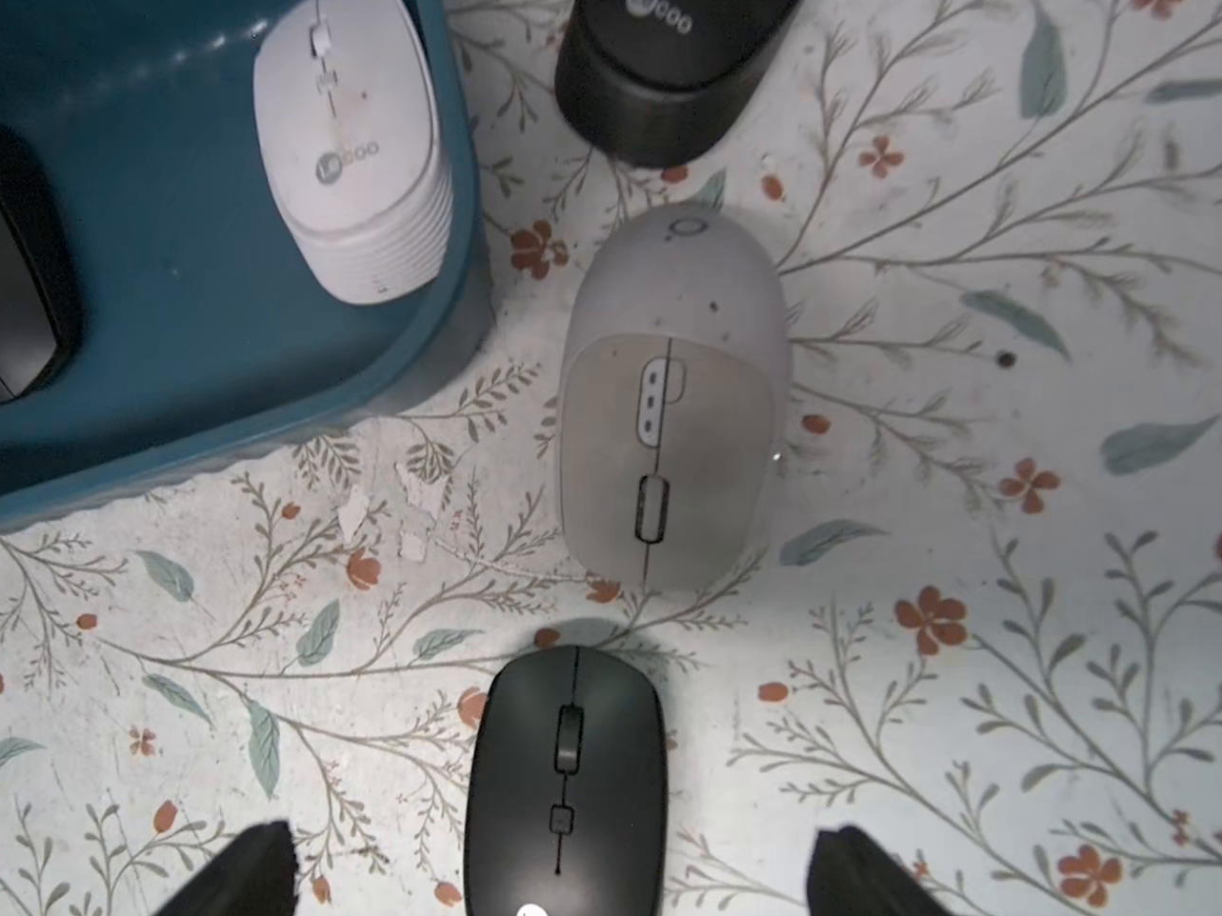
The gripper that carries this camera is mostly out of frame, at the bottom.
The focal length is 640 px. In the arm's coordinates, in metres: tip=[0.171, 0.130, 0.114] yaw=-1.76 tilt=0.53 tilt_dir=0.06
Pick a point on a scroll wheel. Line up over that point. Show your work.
Scroll wheel: at (570, 713)
Where the gripper would land: (611, 697)
Offset right in the picture: about -0.012 m
Offset up in the picture: about -0.003 m
Picture right, in the arm's axes = (cos(yaw), sin(yaw)) = (cos(-1.76), sin(-1.76)) = (-0.188, -0.982)
Picture up, in the arm's axes = (-sin(yaw), cos(yaw)) = (0.982, -0.188)
Move = offset right * picture right + offset up * picture up = -0.012 * (-0.188, -0.982) + (-0.003) * (0.982, -0.188) = (-0.001, 0.012) m
Goal = tip + move = (0.171, 0.130) + (-0.001, 0.012) = (0.170, 0.142) m
Distance to move = sqrt((-0.001)^2 + 0.012^2) = 0.012 m
Lined up before moving (within 0.02 m)? 0.012 < 0.02, so yes
